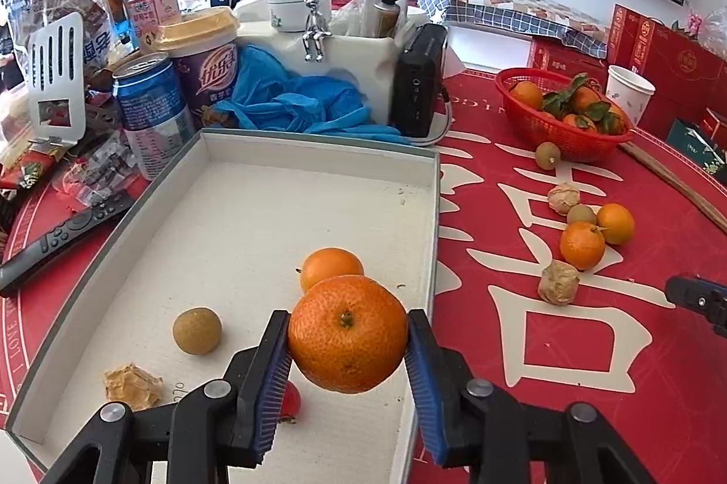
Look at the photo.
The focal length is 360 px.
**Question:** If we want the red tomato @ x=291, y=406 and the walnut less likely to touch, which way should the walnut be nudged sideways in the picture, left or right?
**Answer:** Left

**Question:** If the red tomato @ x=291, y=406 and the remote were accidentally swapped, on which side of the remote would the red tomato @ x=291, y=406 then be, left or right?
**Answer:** Left

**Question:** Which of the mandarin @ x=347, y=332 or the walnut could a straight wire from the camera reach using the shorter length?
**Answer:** The mandarin

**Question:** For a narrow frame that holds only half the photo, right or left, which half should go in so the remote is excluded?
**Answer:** Right

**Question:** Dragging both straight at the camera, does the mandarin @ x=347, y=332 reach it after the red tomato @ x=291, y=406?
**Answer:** No

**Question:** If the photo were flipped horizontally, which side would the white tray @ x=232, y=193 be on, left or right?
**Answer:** Right

